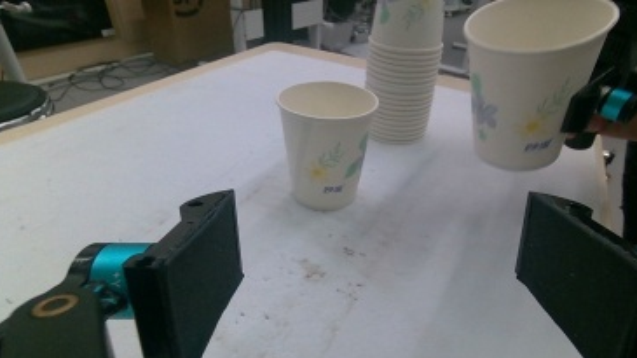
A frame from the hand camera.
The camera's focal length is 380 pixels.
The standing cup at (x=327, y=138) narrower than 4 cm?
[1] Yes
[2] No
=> 2
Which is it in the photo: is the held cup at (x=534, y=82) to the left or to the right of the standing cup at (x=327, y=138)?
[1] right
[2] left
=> 1
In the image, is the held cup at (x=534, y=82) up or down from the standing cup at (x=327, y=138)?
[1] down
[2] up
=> 2
